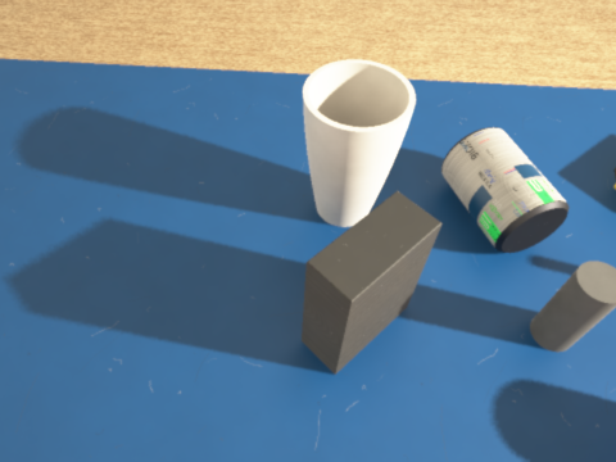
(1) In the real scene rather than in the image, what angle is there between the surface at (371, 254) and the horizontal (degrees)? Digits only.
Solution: 0
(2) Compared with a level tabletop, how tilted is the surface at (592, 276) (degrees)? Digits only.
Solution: 0
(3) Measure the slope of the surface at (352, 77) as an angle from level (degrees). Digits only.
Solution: 87
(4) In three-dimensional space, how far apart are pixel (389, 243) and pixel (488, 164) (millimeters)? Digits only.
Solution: 191
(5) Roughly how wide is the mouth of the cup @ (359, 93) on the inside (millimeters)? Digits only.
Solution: 83
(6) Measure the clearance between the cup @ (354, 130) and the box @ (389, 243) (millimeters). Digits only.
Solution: 48
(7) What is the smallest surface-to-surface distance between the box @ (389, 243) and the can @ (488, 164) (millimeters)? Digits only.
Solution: 100
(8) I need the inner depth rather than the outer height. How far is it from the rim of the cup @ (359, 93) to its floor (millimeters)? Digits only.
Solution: 143
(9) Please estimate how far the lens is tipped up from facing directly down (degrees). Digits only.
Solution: 36
